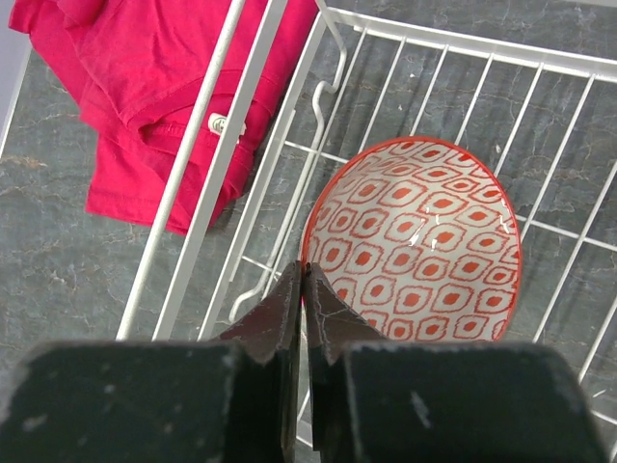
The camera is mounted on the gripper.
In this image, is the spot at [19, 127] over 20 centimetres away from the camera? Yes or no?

yes

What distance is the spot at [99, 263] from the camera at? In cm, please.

The spot at [99, 263] sits about 36 centimetres away.

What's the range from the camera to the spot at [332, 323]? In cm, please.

Close to 9 centimetres.

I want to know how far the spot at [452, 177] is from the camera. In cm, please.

The depth is 18 centimetres.

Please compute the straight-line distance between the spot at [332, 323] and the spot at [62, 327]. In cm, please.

My estimate is 39 centimetres.

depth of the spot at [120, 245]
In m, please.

That's 0.35 metres.

